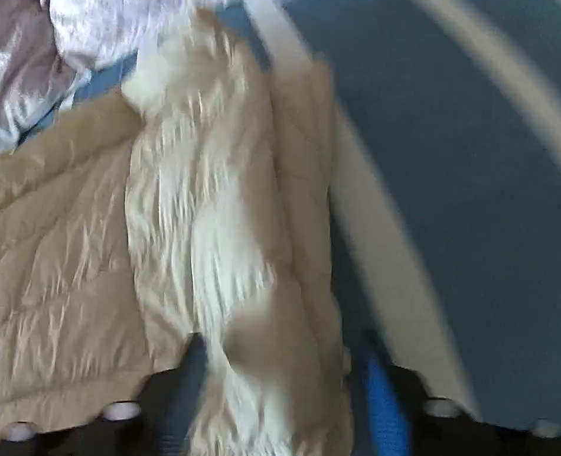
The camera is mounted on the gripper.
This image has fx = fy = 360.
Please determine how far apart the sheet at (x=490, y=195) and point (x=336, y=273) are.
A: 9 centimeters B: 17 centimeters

A

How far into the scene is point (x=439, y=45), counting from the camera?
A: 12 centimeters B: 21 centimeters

B

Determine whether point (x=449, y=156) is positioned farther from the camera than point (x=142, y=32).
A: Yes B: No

B

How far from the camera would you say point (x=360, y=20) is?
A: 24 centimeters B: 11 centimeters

A

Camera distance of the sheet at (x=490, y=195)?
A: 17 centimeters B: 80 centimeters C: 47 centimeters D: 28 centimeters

A

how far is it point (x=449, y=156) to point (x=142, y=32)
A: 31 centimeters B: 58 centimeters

A

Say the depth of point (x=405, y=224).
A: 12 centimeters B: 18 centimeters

B

